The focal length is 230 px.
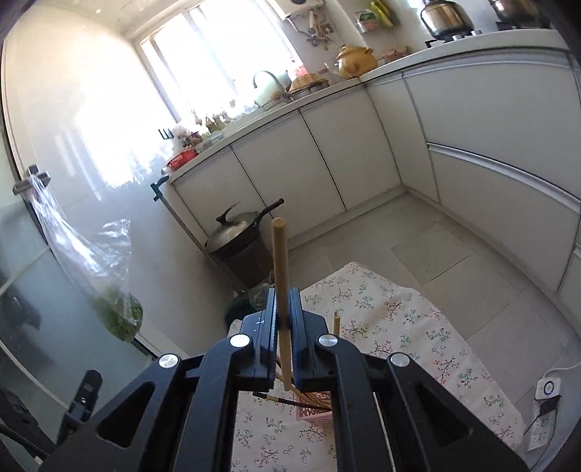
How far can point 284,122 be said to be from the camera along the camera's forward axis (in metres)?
1.08

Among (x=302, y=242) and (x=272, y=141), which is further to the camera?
(x=302, y=242)

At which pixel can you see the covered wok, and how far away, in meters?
(237,231), 1.017 meters

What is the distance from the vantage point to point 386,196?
1.32m

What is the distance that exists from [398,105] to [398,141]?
9.39 inches

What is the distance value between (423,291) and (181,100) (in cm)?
205.5

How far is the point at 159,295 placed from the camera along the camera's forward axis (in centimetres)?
71.8

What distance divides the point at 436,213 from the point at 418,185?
180 millimetres

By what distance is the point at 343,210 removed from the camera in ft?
4.39

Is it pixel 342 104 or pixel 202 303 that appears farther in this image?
pixel 342 104

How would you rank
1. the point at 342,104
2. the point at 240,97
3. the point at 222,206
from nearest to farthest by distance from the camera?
the point at 342,104 < the point at 222,206 < the point at 240,97

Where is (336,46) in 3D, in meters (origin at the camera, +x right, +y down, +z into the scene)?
(0.361, -1.440, 1.279)

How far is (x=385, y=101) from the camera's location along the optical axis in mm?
920

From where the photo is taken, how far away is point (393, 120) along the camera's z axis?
37.94 inches

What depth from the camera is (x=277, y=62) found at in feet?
4.65

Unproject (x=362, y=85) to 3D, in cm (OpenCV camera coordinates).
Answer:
(38.9, -80.5, 100.2)

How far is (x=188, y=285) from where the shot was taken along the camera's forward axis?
36.41 inches

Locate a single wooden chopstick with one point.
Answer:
(280, 261)

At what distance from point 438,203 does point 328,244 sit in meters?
0.66
